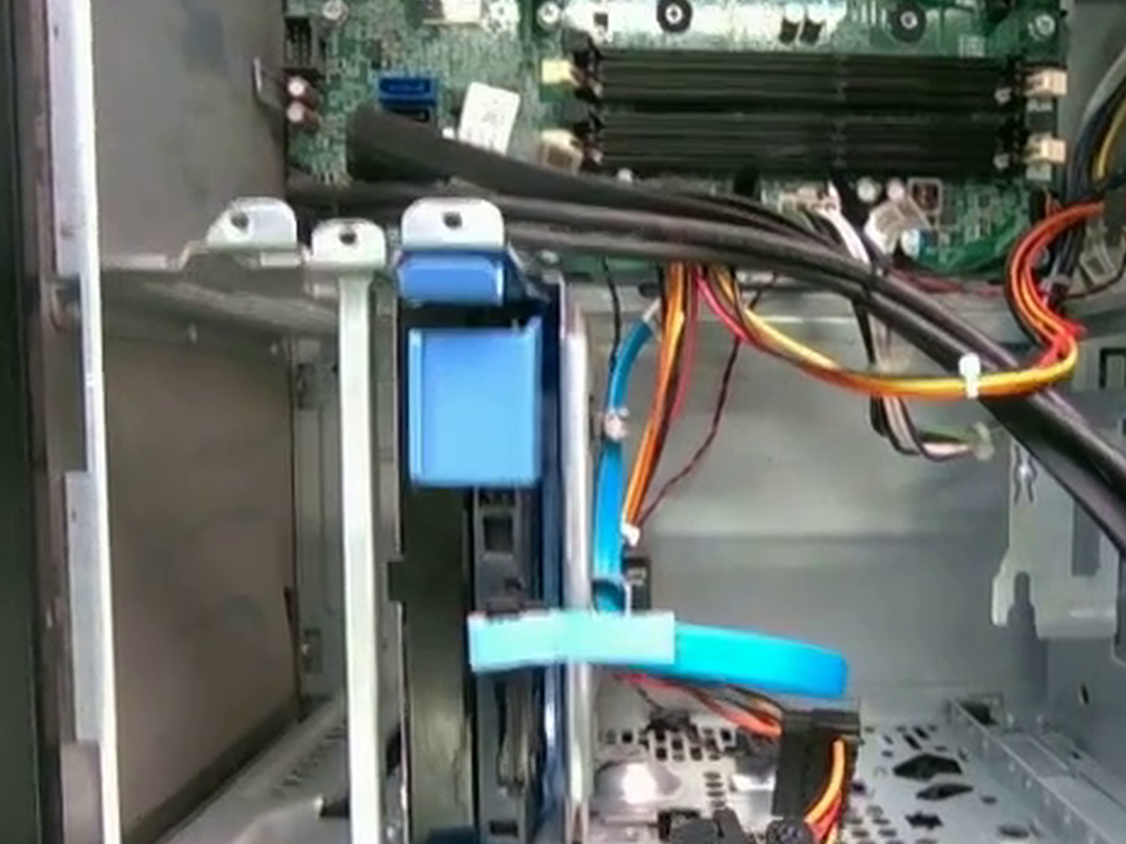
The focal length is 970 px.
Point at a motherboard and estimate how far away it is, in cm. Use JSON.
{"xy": [721, 37], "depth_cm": 30.3}
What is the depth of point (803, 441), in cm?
33.1
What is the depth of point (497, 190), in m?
0.235
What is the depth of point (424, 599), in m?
0.173
